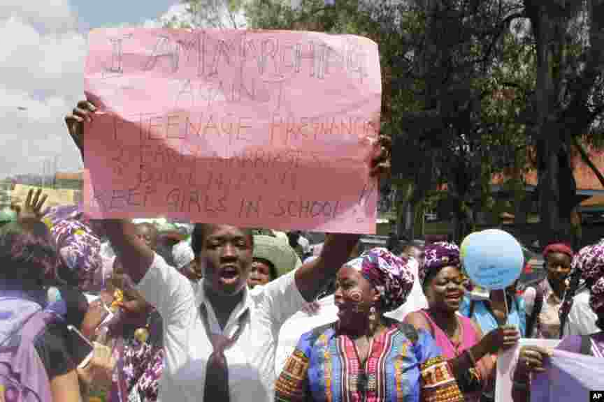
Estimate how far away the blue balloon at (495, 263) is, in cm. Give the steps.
Edges: (459, 257), (524, 257)
Real span: about 28.6 cm
Span in pixels = 524 - 459 = 65 px
Focal length: about 830 px
Distance from the camera = focal length * real span / span in pixels = 830 * 28.6 / 65 = 365.2 cm
